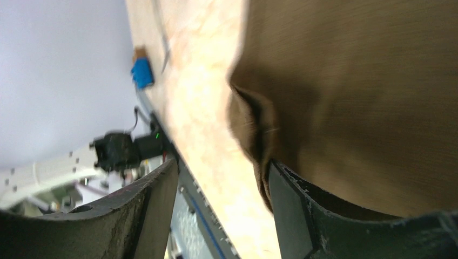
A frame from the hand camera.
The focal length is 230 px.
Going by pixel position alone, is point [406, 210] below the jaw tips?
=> Yes.
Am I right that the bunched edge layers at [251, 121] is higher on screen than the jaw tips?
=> Yes.
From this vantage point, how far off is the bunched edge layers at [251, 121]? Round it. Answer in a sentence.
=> The bunched edge layers at [251, 121] sits about 7 inches away.
